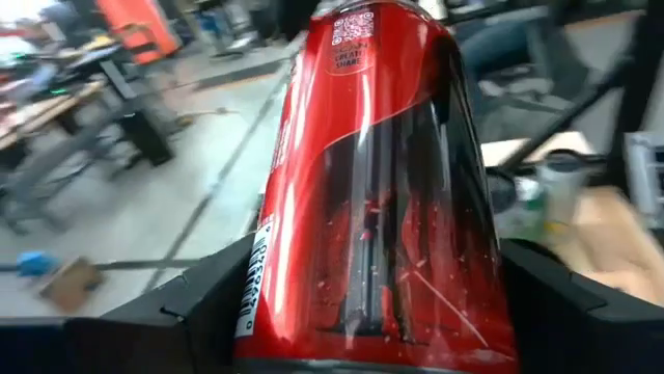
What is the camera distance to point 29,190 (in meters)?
2.912

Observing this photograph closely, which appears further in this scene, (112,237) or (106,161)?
(106,161)

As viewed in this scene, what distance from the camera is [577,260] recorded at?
52.6 cm

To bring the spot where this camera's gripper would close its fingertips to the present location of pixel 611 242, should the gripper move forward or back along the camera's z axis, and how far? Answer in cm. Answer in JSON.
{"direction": "forward", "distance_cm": 42.2}

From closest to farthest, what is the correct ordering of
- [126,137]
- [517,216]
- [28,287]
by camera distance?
[517,216] < [28,287] < [126,137]

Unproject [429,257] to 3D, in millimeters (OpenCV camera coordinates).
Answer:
(19, 14, 68)

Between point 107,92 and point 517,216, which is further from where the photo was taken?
point 107,92

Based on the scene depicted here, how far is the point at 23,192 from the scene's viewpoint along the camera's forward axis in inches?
112.94

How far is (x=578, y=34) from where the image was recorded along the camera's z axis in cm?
281.9

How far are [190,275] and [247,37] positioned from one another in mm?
6137

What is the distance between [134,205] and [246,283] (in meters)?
3.361

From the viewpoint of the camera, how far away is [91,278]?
2.218 metres

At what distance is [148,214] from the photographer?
2753 millimetres

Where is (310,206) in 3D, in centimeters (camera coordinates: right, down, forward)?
(-0.5, 0.4, 7.6)

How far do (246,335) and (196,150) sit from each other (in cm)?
367.7

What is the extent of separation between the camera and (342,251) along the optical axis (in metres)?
0.068

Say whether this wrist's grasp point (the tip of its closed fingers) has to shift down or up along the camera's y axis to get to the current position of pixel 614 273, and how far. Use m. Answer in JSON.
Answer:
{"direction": "down", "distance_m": 0.106}

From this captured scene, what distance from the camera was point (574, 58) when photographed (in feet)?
5.533

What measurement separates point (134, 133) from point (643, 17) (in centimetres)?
364.1

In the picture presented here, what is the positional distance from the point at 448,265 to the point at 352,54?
2.54 inches

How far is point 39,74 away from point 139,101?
95.0cm

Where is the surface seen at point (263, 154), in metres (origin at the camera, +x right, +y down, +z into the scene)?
(-0.628, -0.313, 2.975)

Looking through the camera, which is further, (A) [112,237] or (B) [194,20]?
(B) [194,20]

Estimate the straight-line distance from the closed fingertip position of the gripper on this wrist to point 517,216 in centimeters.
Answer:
16.9

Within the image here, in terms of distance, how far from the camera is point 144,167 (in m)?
3.500

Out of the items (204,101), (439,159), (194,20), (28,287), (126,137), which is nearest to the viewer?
(439,159)

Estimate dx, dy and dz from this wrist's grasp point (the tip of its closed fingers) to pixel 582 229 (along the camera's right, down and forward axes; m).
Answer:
(0.412, 0.048, 0.456)
